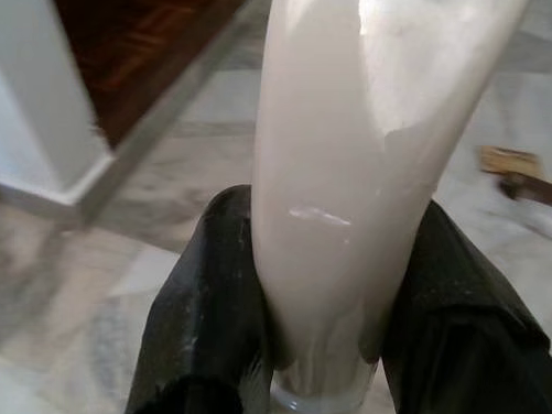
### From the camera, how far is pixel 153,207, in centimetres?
101.5

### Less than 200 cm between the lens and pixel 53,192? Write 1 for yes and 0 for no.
1

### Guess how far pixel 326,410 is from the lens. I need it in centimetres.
8.2

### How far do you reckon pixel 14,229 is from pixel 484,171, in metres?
1.117

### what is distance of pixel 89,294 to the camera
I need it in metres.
0.875

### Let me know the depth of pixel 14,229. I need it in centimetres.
97.2

